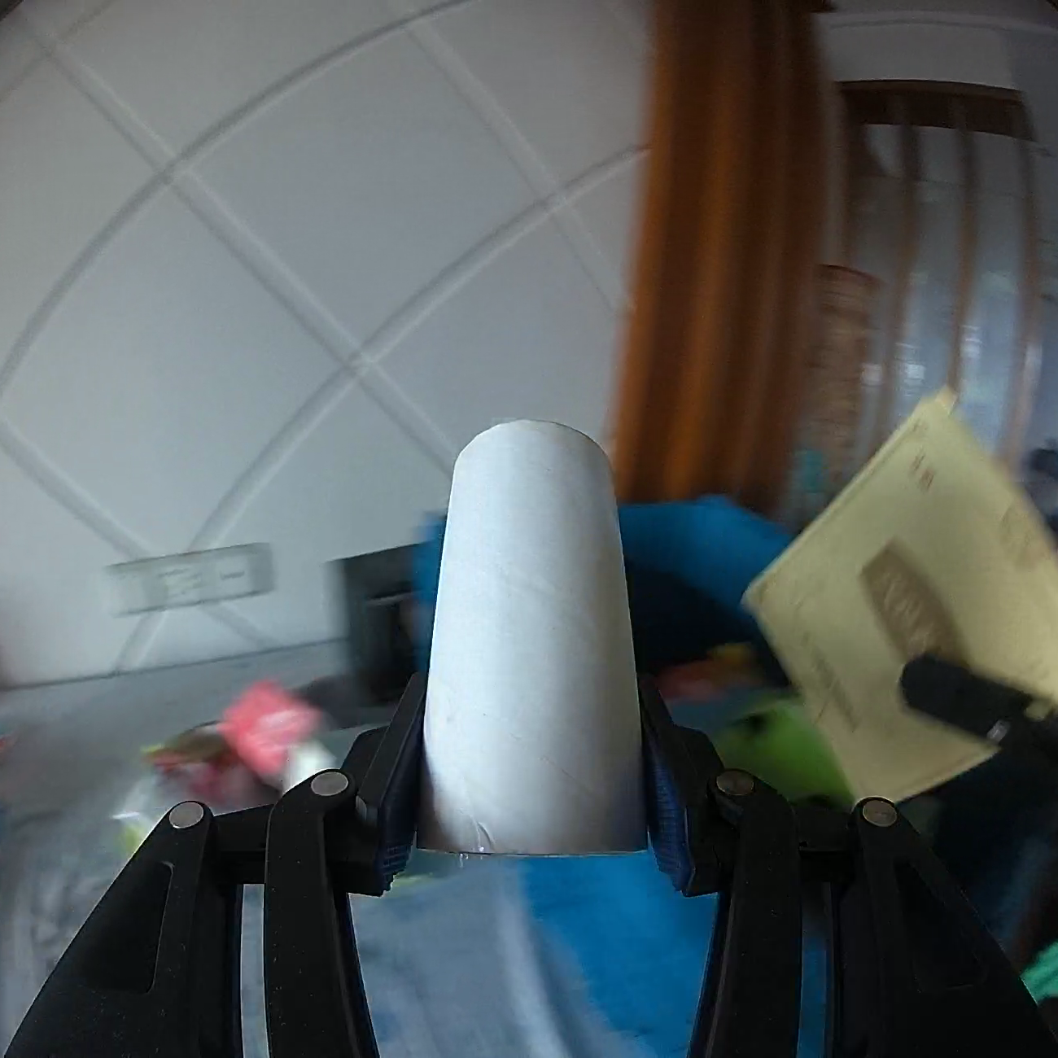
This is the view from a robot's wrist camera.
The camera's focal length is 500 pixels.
Q1. What's the depth of the white tube seen at column 531, row 696 in this frame?
[A] 155 millimetres
[B] 539 millimetres
[C] 83 millimetres
[D] 289 millimetres
A1. C

Q2. From this photo, how wide is the white tube seen at column 531, row 696?
[A] 24 millimetres
[B] 39 millimetres
A2. B

